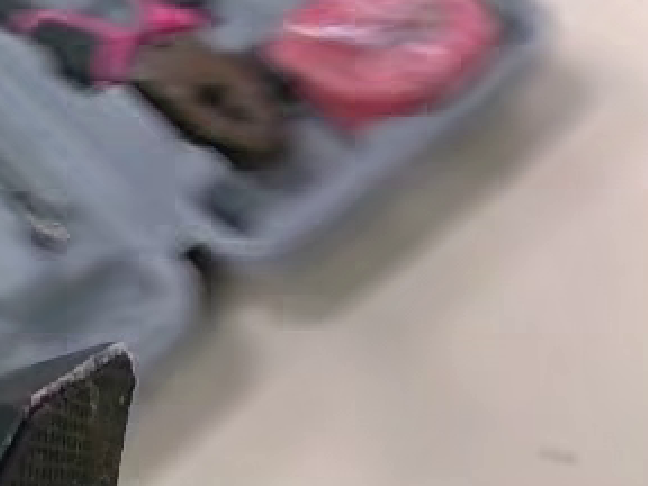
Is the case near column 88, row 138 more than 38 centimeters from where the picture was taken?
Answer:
Nope
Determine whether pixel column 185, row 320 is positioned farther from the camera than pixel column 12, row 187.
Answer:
Nope
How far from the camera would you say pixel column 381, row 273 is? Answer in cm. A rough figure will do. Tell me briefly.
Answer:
About 22 centimeters from the camera.
